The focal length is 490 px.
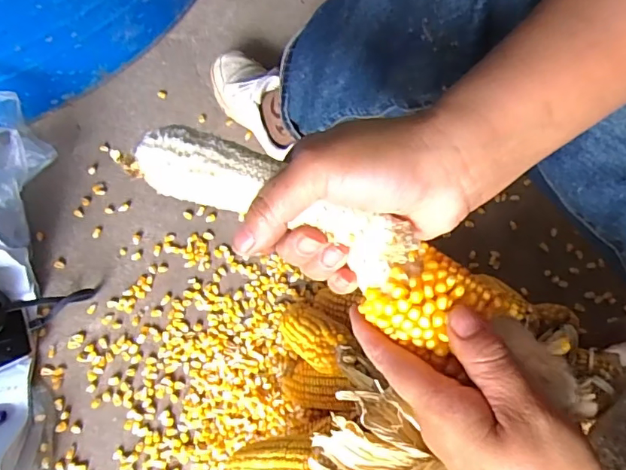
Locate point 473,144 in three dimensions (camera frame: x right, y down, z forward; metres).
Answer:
(0.072, -0.040, 0.218)

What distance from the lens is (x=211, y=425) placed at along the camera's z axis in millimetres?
584

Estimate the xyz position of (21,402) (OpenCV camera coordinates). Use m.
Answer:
(-0.347, 0.199, 0.582)

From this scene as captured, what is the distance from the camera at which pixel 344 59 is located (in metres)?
0.455

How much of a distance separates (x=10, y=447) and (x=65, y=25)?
1.733ft

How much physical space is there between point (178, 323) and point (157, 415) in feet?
0.365

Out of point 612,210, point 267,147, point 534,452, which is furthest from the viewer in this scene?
point 267,147

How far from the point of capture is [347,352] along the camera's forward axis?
19.07 inches

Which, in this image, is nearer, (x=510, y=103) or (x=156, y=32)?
(x=510, y=103)

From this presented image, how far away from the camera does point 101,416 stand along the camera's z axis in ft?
1.934

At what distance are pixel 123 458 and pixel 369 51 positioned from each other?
0.521 meters

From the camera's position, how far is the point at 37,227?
0.670 m

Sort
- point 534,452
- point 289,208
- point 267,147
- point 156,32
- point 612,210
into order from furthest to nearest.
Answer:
point 156,32, point 267,147, point 612,210, point 289,208, point 534,452

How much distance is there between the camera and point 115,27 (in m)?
0.718

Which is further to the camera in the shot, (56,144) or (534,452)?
(56,144)

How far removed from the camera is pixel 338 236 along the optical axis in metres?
0.238

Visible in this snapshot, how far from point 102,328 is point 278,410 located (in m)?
0.249

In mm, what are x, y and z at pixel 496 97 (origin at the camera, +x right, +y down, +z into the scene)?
(83, -62, 222)

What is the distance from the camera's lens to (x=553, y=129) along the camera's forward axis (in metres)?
0.234

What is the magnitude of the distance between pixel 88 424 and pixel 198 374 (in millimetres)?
140

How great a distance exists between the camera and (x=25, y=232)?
2.070 ft
